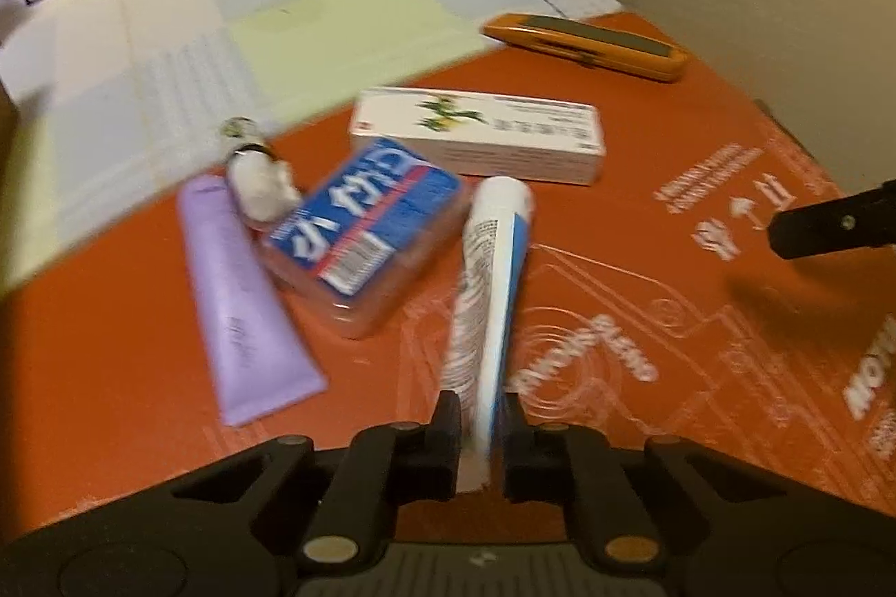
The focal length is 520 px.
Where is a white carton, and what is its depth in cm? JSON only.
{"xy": [488, 134], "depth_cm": 24.7}
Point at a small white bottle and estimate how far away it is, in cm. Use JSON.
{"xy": [258, 171], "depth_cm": 20.7}
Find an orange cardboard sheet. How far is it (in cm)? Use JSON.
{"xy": [702, 337], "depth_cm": 23.3}
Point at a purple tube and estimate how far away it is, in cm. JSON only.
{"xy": [241, 309], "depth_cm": 19.6}
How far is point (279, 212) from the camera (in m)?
0.203
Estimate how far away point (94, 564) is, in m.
0.045
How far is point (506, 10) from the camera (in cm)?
34.9
